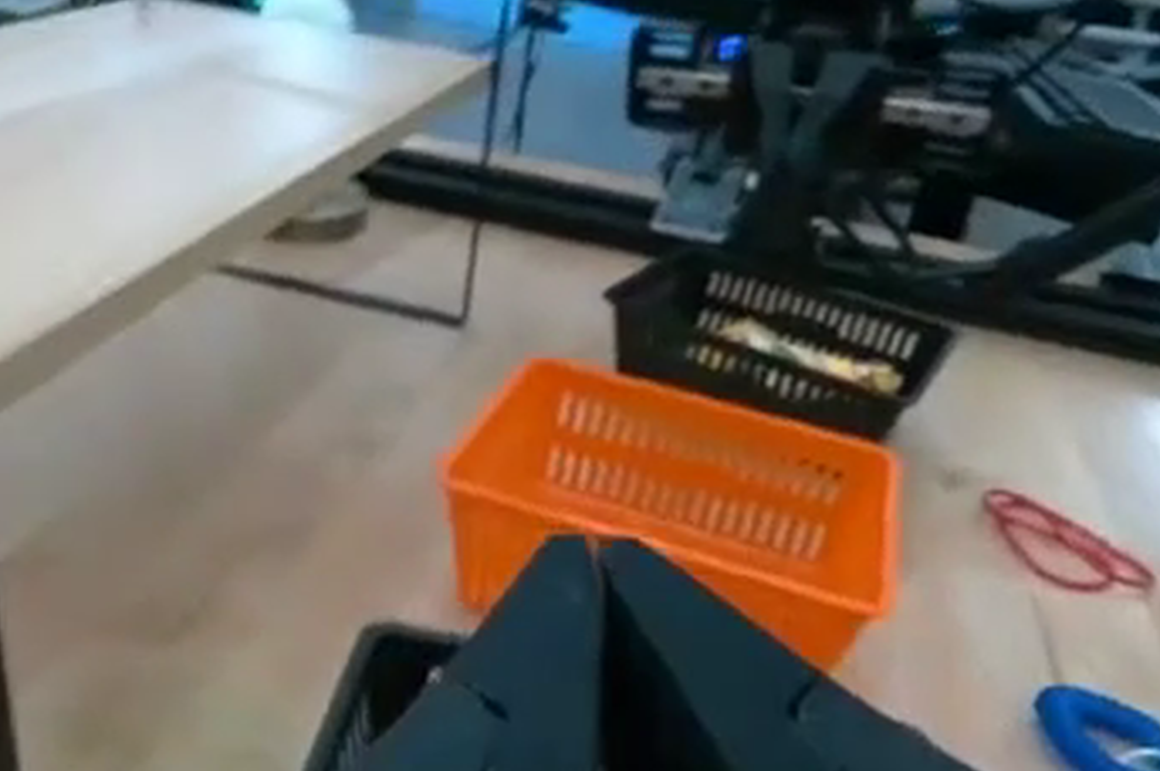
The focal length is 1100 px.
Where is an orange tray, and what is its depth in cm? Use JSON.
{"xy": [600, 454], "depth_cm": 46.4}
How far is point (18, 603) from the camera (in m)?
0.379
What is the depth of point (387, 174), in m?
0.807
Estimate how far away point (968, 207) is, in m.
0.967
